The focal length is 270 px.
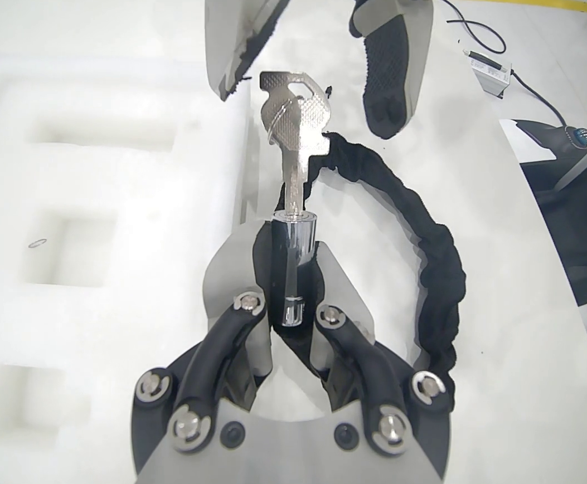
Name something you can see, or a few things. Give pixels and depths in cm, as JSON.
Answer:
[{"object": "lock", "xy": [295, 236], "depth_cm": 11.2}, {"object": "key", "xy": [297, 113], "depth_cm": 10.9}]

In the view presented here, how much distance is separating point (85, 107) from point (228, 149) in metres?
0.111

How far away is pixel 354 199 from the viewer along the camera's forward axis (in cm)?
22.7

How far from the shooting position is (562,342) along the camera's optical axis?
211mm

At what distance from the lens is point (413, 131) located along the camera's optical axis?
259 mm

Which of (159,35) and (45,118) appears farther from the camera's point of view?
(159,35)

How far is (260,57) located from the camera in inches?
10.28

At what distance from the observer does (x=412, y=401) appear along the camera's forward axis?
0.066m

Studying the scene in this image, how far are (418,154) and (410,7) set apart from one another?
171 millimetres

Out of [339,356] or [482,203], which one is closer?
[339,356]

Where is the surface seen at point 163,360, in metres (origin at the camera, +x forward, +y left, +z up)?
(0.143, 0.072, -0.066)

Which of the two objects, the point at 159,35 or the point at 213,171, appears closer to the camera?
the point at 213,171

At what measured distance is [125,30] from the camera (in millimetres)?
246

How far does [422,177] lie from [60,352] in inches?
11.58

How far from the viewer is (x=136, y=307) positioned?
15.1 cm

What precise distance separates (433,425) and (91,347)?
0.552 ft

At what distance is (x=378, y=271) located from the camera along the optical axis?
0.686 feet

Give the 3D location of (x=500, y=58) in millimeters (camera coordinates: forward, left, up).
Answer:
(1103, -894, 793)
